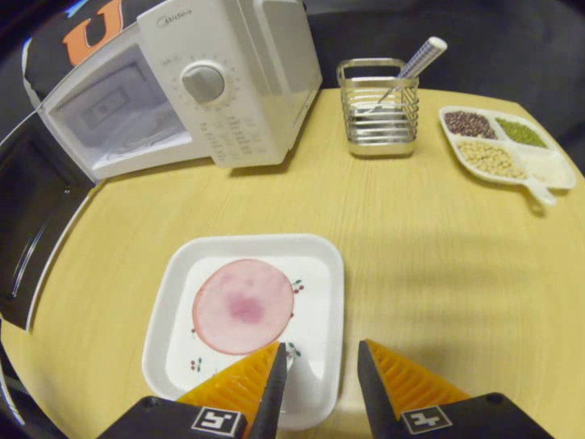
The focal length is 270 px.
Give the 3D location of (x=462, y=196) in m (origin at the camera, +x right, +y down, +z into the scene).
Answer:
(0.151, -0.027, 0.195)

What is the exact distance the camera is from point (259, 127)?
0.229 metres

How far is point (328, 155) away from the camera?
0.918 feet

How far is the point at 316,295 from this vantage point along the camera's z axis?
0.171m

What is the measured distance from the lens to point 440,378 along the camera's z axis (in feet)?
0.258

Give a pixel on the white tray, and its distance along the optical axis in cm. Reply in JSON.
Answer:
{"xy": [326, 303], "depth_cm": 16.5}

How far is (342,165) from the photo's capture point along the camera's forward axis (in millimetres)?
262

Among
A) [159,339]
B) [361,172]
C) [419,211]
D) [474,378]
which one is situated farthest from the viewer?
[361,172]

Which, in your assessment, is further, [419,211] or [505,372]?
[419,211]

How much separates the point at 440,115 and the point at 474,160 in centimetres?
10.1

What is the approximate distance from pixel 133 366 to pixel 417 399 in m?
0.229

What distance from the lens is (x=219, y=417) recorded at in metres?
0.057

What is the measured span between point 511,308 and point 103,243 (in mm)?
456

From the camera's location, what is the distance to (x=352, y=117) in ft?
0.914

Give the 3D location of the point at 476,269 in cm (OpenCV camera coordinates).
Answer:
(13.3, 3.8, 15.0)

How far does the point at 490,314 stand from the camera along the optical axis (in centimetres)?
12.4

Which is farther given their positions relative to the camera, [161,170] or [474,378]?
[161,170]

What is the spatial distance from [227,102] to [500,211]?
264mm
